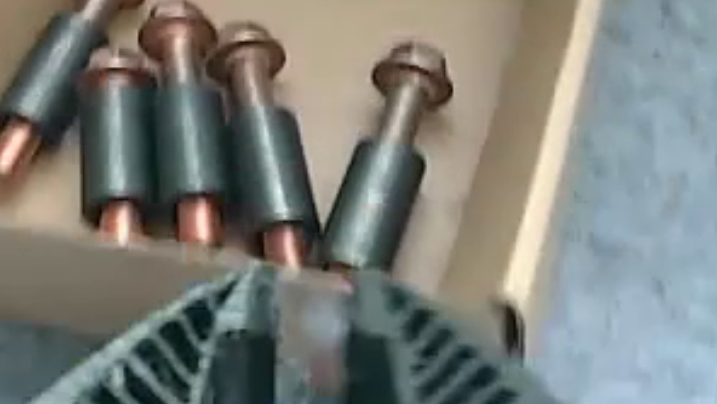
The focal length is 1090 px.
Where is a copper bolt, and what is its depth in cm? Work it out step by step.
Location: (415, 85)
Endpoints: (413, 42), (413, 141)
Apparent size = 141 - 42 = 99 px
Physical size ≈ 2.5 cm
Depth = focal length × physical size / apparent size = 1090 × 2.5 / 99 = 27.5 cm
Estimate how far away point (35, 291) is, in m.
0.238
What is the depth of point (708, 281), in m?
0.240
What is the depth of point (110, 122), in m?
0.267
